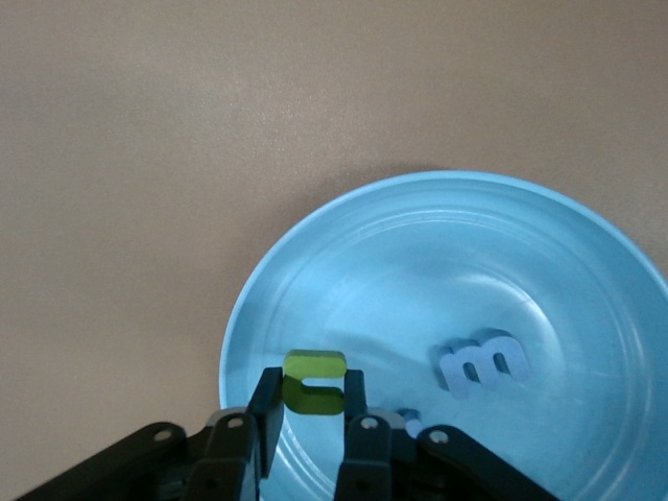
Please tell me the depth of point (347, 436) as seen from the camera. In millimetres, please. roughly 113 millimetres
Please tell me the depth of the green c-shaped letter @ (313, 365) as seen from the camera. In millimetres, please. roughly 147 millimetres
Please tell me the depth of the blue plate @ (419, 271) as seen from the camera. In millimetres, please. roughly 182 millimetres
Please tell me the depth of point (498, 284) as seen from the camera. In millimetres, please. roughly 178 millimetres
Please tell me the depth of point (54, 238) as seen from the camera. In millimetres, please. roughly 214 millimetres
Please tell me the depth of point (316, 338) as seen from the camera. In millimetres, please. roughly 194 millimetres
